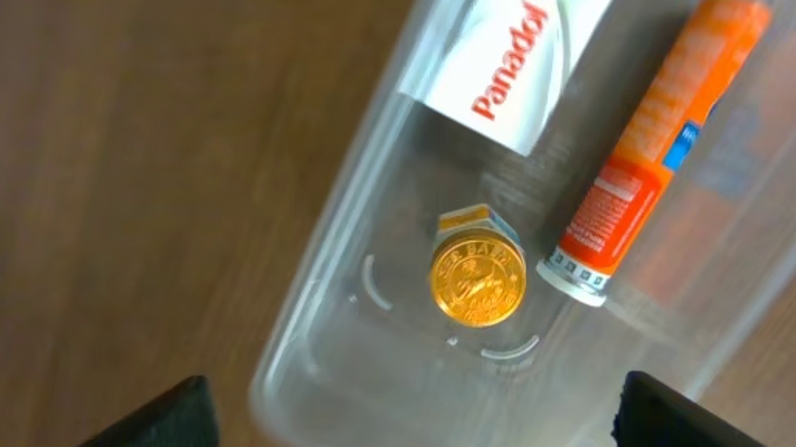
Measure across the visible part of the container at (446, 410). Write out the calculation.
Physical span ~ 22.4 cm
Opposite edges: (375, 96), (786, 282)
Span in the image = sqrt((786 - 375)**2 + (282 - 96)**2) = 451 px
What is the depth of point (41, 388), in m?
0.31
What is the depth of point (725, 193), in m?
0.24
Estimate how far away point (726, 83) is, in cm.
20.0
